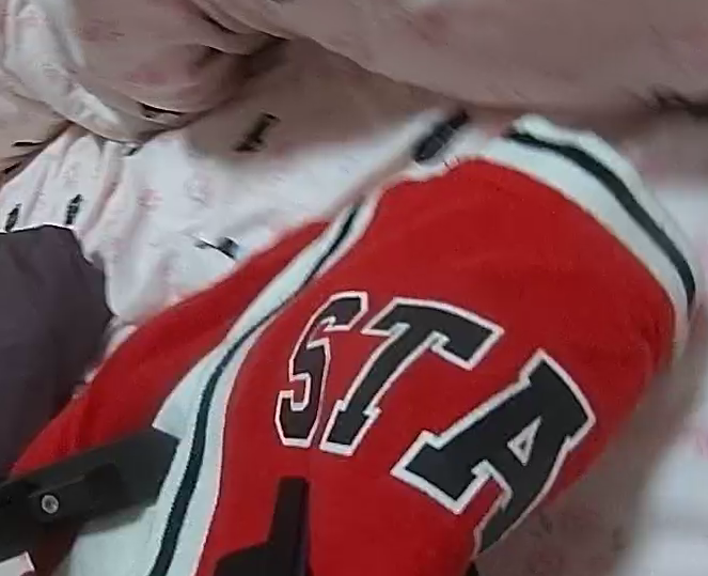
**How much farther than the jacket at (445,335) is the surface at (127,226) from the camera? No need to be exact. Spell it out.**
twelve inches

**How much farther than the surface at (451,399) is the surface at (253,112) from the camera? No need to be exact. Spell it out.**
twelve inches

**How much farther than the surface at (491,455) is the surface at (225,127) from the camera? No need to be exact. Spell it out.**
twelve inches

